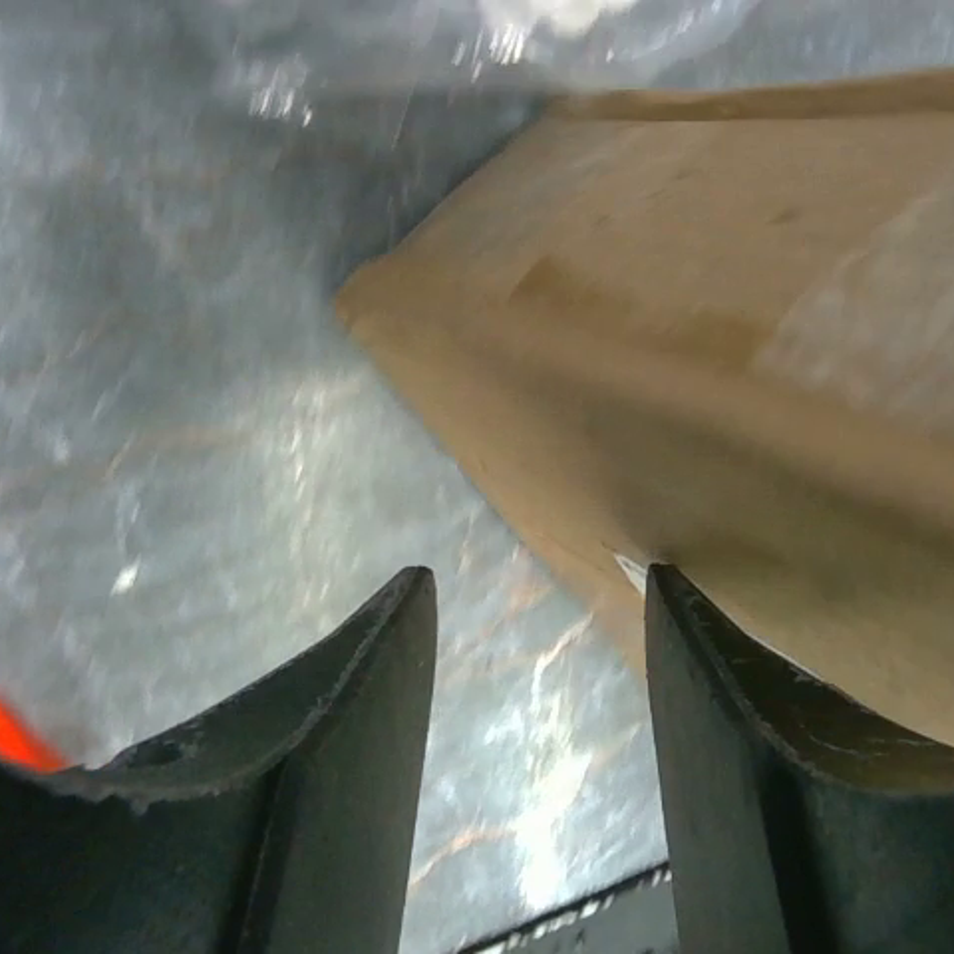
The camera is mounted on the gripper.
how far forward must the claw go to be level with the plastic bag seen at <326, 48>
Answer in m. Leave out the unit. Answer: 0.096
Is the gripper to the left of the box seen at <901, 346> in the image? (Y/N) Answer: Y
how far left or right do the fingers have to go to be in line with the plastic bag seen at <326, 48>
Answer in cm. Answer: left 4.2
